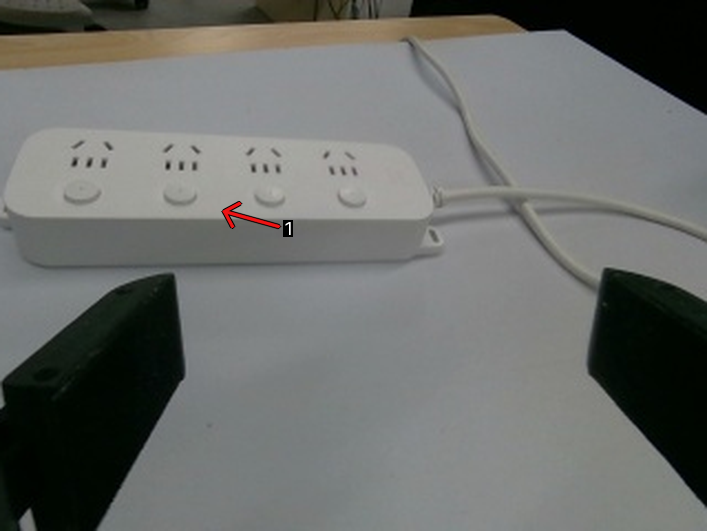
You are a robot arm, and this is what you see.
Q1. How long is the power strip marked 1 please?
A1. 19.9 cm

